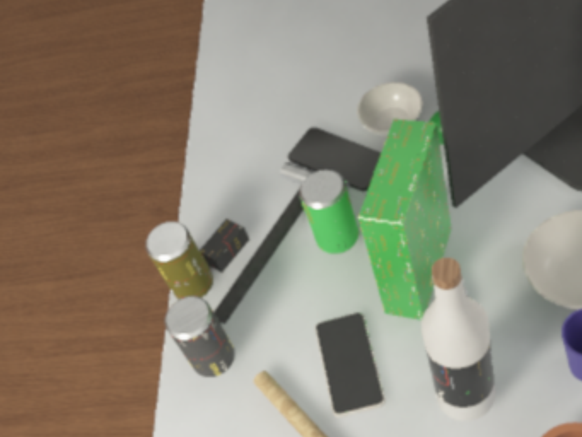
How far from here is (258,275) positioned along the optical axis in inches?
55.11

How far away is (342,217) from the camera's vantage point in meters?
1.34

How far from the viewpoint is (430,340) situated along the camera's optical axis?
1.07 meters

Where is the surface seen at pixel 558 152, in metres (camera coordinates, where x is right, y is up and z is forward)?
(0.392, 0.094, 1.408)

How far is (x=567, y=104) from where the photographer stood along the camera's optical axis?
1.34 metres

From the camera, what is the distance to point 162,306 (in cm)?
233.6

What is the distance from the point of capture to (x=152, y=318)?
7.616ft

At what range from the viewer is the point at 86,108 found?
2.82m

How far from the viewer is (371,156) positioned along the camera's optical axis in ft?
4.88

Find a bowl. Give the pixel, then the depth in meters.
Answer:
[388, 106], 1.543 meters
